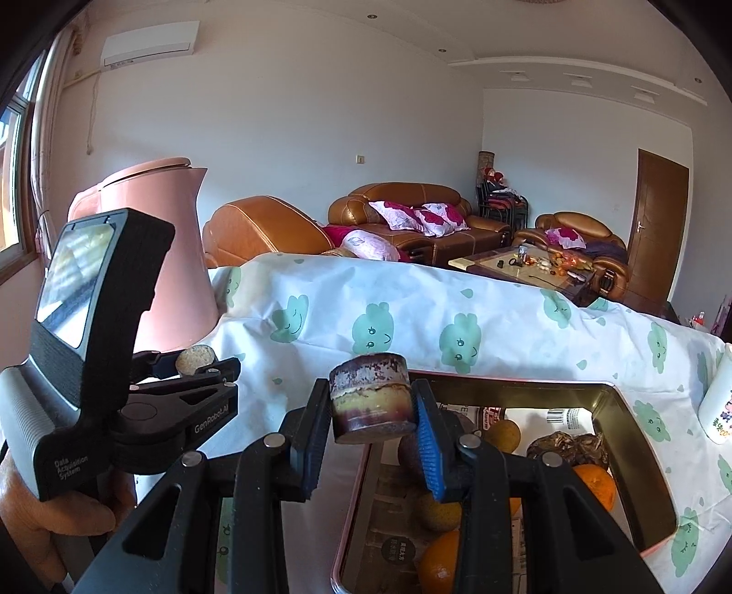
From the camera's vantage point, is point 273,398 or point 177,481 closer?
point 177,481

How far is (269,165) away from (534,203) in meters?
3.718

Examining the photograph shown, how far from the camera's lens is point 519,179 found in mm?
3568

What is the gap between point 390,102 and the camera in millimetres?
2504

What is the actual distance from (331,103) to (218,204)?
144.8 cm

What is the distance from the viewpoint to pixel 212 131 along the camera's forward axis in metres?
1.596

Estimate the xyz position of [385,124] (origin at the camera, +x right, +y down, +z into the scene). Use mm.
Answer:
(186, -2109, 2602)

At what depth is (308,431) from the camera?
0.274 feet

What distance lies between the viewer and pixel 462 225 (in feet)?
9.667

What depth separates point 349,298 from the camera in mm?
313

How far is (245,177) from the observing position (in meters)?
1.963

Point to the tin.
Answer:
(641, 462)

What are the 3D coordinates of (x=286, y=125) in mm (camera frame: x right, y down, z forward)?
(-722, -1660, 1977)

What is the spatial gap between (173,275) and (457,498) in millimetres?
319

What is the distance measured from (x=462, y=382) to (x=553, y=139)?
184.10 inches

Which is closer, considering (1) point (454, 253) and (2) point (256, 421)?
(2) point (256, 421)

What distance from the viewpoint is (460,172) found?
3.671 m
